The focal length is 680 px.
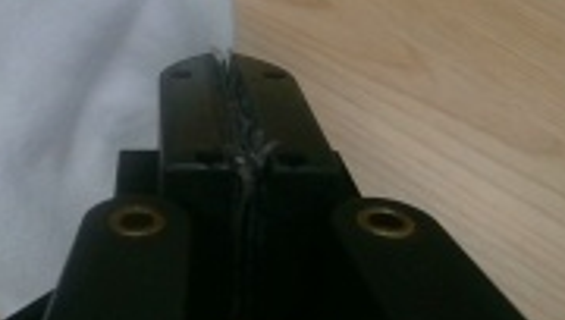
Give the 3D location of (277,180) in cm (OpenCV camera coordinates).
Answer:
(-0.1, 0.2, 7.8)

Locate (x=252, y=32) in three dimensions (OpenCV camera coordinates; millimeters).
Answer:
(-10, -40, 212)

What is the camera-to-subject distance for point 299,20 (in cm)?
21.6

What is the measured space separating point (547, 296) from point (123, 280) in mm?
180

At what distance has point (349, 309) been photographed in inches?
2.84

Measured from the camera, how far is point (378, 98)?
0.712ft

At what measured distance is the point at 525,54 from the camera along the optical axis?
23.3 centimetres

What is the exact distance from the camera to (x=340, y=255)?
74mm

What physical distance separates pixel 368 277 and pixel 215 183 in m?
0.020

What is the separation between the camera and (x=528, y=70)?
232 millimetres

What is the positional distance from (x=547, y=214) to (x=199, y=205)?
0.168 m

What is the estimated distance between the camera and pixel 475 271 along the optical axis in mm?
70

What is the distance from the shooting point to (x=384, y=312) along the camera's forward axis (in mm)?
64

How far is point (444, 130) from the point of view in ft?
0.723

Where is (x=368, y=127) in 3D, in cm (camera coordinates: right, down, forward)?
(2.5, -1.0, 21.4)
